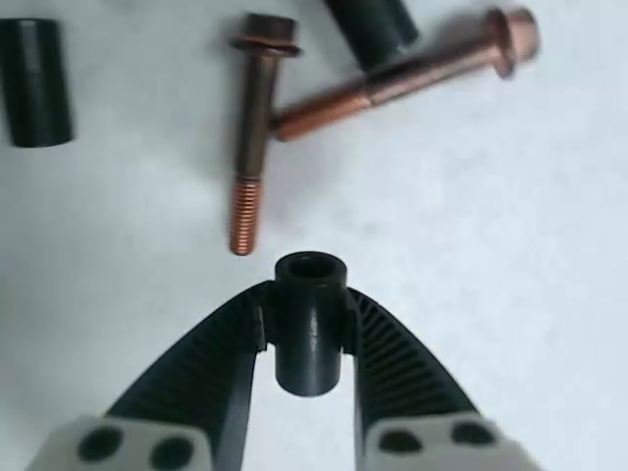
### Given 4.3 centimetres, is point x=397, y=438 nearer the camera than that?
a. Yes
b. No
b. No

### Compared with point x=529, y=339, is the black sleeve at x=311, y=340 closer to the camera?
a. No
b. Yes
b. Yes

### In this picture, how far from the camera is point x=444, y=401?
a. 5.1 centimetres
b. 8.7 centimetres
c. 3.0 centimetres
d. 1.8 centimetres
b. 8.7 centimetres

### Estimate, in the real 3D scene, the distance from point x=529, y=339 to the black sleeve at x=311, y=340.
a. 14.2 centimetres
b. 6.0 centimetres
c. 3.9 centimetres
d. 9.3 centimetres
d. 9.3 centimetres

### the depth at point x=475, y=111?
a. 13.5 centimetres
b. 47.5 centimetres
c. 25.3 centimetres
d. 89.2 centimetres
a. 13.5 centimetres

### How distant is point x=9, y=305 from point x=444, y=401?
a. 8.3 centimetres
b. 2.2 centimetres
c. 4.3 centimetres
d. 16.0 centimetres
d. 16.0 centimetres

